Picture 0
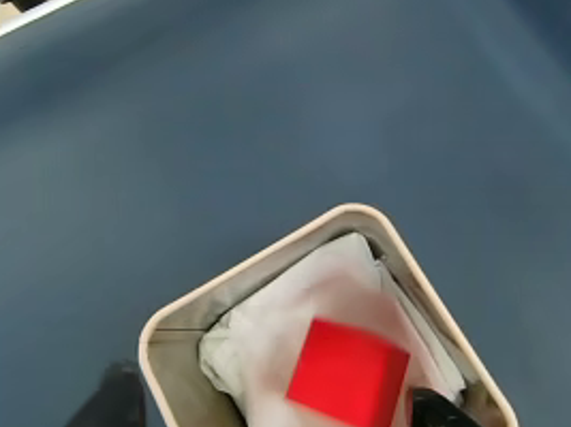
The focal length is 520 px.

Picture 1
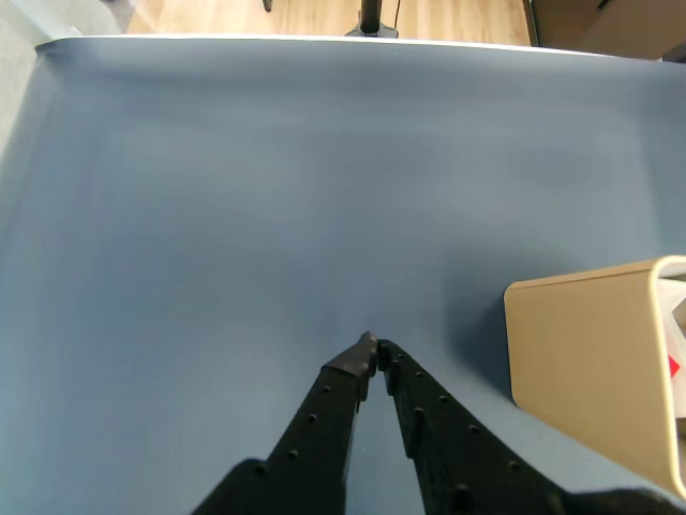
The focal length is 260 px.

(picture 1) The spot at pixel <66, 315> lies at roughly 18.2 centimetres from the camera.
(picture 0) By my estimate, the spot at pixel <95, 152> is 22.4 centimetres from the camera.
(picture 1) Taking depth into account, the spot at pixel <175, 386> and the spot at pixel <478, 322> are 20.6 centimetres apart.
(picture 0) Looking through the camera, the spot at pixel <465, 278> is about 19.9 centimetres away.
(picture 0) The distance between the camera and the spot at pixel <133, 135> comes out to 22.4 centimetres.
